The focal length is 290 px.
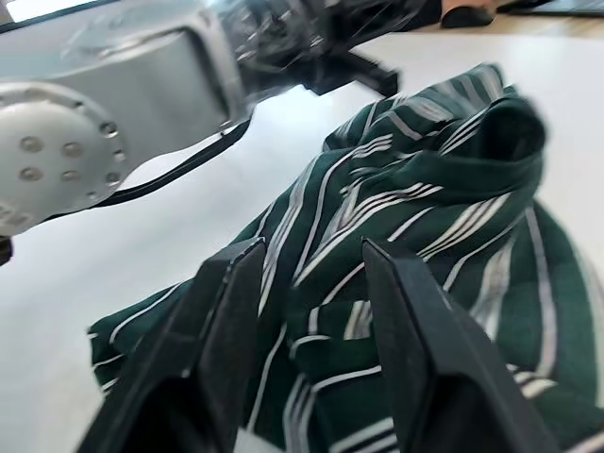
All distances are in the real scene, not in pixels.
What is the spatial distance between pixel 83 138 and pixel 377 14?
0.573 ft

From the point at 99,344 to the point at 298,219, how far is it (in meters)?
0.112

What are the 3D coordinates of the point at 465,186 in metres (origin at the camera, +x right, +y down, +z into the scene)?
(0.074, -0.024, 0.132)

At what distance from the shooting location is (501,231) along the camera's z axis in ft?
0.438

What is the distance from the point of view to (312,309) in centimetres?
12.3

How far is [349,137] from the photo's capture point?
0.695ft

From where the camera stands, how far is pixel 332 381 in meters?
0.106

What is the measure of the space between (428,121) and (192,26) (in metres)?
0.138

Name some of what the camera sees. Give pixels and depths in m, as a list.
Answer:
- bunched cloth (424, 160): 0.137 m

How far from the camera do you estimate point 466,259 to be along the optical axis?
13.4 centimetres

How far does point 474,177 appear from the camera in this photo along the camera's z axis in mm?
131

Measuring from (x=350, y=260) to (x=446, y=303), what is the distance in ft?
0.207

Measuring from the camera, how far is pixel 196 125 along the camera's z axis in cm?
14.7

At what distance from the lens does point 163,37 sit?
0.120 meters

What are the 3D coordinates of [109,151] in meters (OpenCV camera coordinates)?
(-0.088, -0.039, 0.128)
